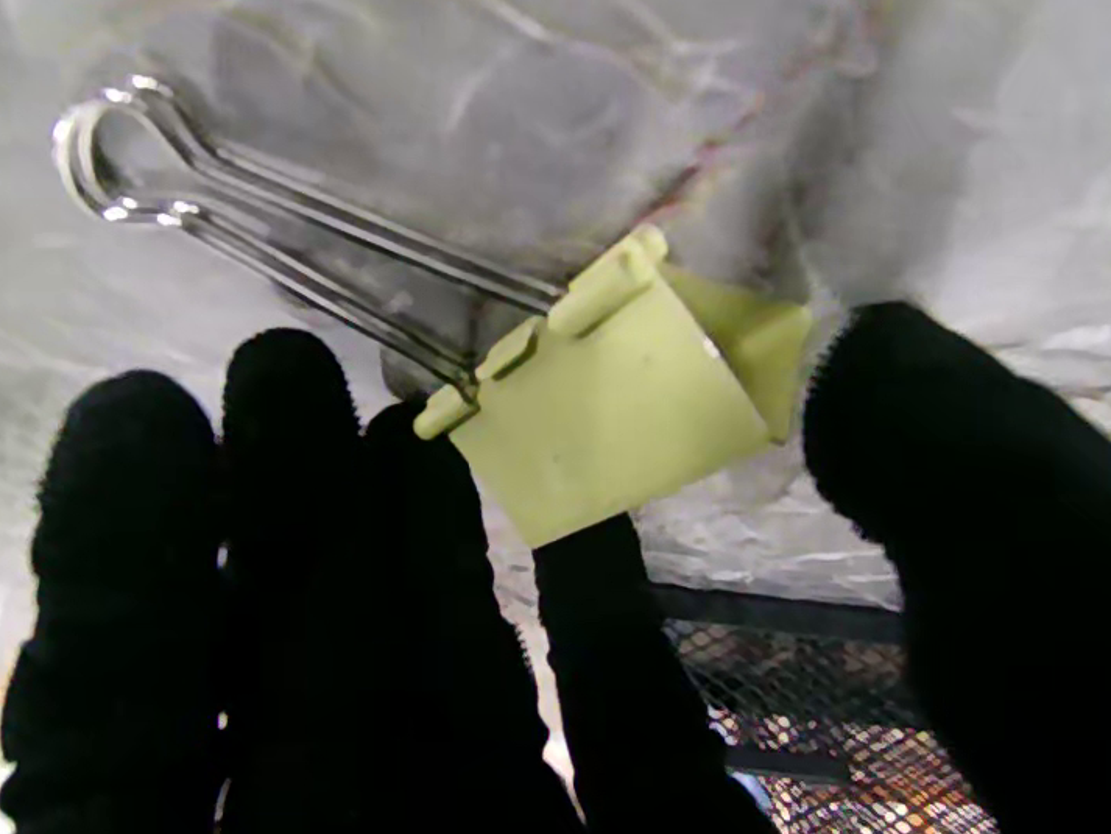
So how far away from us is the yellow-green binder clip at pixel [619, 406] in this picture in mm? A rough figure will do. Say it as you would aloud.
ninety-nine millimetres
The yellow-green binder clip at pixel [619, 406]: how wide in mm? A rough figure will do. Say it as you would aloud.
twenty-six millimetres
